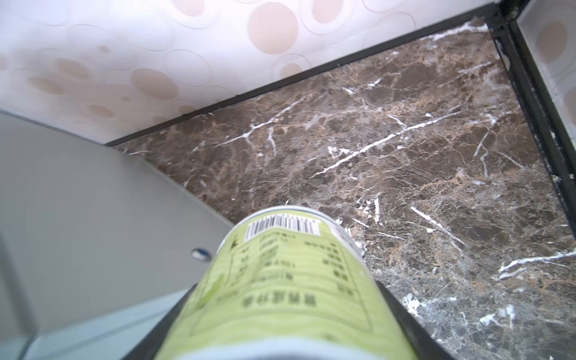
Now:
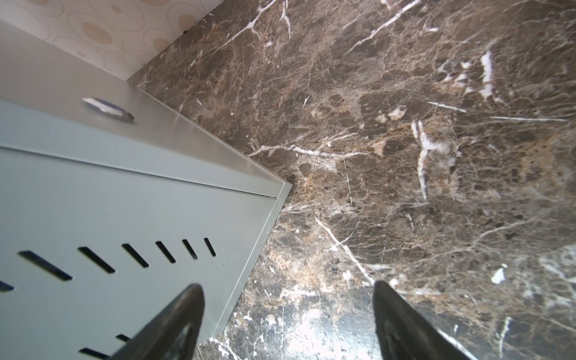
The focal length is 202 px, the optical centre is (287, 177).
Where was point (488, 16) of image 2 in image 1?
[377, 179]
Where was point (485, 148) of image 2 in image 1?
[376, 248]
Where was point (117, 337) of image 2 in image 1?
out of view
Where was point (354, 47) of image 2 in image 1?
[315, 175]
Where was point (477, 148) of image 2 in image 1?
[373, 247]
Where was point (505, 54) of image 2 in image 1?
[383, 201]
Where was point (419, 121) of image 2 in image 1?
[348, 228]
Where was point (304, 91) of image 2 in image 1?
[286, 196]
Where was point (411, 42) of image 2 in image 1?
[344, 182]
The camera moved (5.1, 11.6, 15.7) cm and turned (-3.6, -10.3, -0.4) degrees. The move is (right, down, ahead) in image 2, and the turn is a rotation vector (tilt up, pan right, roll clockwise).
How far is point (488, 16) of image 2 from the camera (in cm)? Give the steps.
Match in image 1: (377, 179)
Lens distortion: small, but non-square pixels can throw off triangulation
Estimated depth ≈ 17.7 cm
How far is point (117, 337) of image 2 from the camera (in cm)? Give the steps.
Match in image 1: out of view, so can't triangulate
Estimated depth ≈ 15.0 cm
